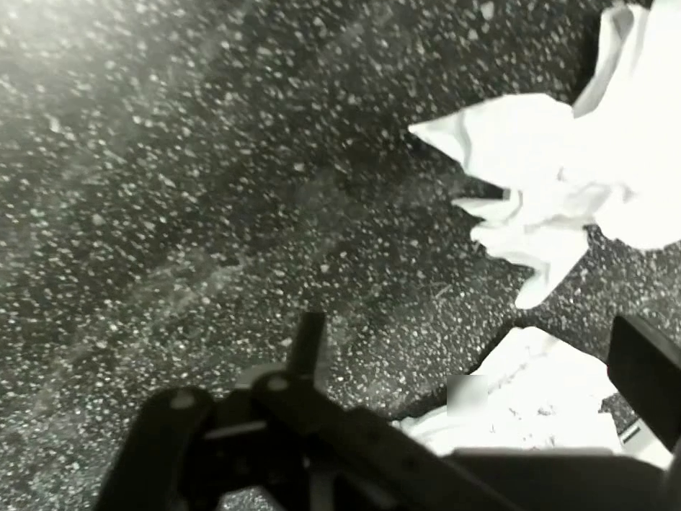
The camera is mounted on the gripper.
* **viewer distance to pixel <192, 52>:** 19.0 centimeters
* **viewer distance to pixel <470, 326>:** 27.6 centimeters
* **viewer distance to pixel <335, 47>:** 19.5 centimeters
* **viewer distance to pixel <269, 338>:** 26.3 centimeters
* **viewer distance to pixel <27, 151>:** 20.1 centimeters
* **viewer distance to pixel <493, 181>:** 20.0 centimeters
